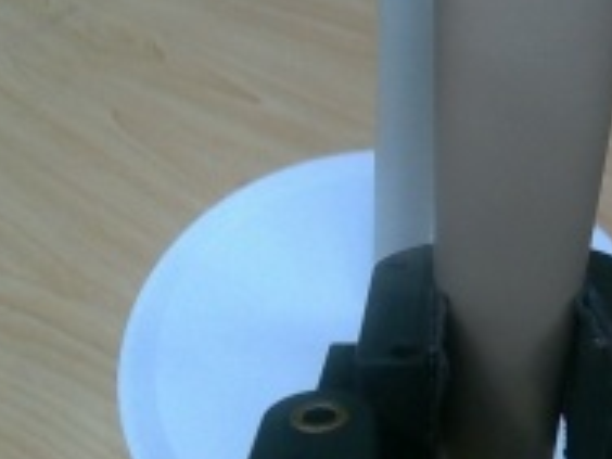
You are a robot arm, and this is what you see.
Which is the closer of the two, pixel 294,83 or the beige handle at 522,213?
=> the beige handle at 522,213
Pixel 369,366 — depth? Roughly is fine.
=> ~7 cm
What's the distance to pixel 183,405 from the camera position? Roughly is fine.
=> ~26 cm
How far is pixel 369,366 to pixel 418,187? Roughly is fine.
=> ~14 cm
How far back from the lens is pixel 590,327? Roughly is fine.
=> ~8 cm
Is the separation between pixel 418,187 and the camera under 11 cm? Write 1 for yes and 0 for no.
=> 0
